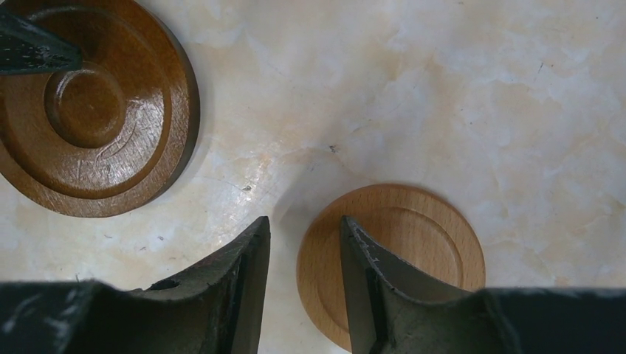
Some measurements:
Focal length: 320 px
Query: What depth would a depth sensor at the camera report for the surface at column 568, row 21, in centimeters? Number only.
Result: 13.8
Query: Give a pixel on a tan coaster, and its distance along the optical axis in centimeters.
Result: column 421, row 236, 15.0cm
Query: Depth to the surface at column 8, row 186, please. Answer in centimeters. Number only.
Result: 16.9
